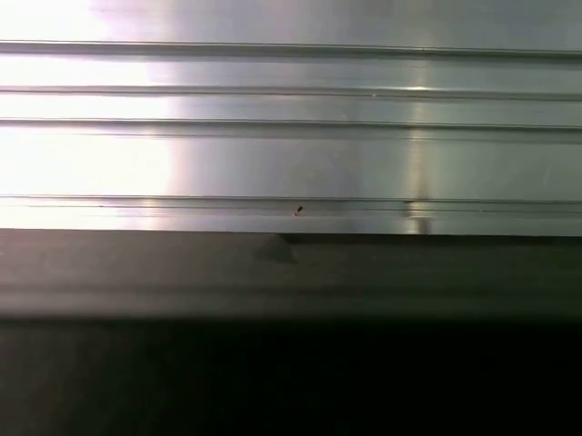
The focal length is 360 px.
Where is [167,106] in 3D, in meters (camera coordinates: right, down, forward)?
(-0.064, -0.061, 0.187)

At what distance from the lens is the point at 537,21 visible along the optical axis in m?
0.180

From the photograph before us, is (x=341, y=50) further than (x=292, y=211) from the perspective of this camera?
No

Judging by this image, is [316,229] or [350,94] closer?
[350,94]

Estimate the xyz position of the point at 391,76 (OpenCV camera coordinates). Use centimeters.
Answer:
(5.3, -7.6, 18.6)

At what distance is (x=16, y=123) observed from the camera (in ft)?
0.610

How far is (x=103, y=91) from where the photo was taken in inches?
7.21

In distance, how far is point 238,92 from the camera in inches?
7.33

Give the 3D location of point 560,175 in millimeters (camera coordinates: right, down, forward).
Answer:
(159, -28, 209)

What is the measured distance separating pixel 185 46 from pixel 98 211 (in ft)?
0.344

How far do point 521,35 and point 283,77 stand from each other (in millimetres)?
122

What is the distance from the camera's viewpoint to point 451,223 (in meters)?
0.220

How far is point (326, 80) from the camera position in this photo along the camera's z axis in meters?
0.186

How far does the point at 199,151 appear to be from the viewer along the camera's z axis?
0.200m

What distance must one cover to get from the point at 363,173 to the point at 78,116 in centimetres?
15.6

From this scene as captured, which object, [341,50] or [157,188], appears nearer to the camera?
[341,50]

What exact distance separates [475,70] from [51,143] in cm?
22.7

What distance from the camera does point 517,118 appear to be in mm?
198

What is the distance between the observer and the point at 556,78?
186 millimetres

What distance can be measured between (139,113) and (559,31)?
21.9 cm

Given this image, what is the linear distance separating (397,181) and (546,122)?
0.087 meters
